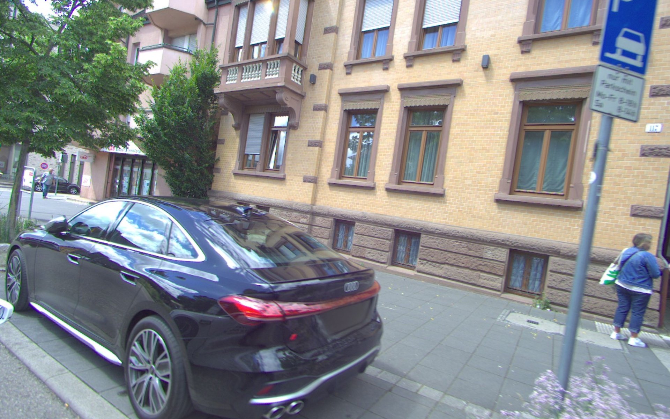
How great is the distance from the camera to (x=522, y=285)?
750 centimetres

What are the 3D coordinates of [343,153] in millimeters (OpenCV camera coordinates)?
(204, -1875, 10313)

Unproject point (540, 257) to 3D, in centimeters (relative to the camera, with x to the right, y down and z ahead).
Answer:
(434, 79, 732)

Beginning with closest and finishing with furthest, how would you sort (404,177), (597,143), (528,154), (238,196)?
(597,143), (528,154), (404,177), (238,196)

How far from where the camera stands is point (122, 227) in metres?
3.03

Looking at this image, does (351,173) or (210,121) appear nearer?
(351,173)

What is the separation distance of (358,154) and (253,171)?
13.3 ft

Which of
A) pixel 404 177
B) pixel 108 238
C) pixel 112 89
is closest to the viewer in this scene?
pixel 108 238

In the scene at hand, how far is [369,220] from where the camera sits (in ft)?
31.0

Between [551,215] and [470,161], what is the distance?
2029mm

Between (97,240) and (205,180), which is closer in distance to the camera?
(97,240)

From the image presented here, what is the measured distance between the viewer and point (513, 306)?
22.4 feet

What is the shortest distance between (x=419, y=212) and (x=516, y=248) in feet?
7.61

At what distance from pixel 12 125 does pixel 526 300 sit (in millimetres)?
10162

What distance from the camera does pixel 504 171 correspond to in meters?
7.67

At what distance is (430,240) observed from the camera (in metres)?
8.46

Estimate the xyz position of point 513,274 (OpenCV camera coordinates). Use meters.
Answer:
(3.89, 1.19, 7.58)

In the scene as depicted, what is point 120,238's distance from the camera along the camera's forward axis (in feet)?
9.89

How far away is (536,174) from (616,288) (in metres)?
2.91

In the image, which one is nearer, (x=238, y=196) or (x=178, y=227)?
(x=178, y=227)

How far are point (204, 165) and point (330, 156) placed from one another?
5208 mm

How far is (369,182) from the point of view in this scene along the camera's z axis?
31.2 feet

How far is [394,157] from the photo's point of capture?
9183mm
